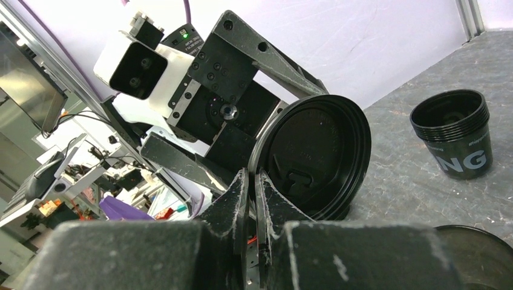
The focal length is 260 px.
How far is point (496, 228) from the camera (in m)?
0.322
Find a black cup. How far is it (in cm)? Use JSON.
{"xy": [462, 147], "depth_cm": 35.2}
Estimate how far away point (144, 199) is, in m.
1.281
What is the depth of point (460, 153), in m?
0.359
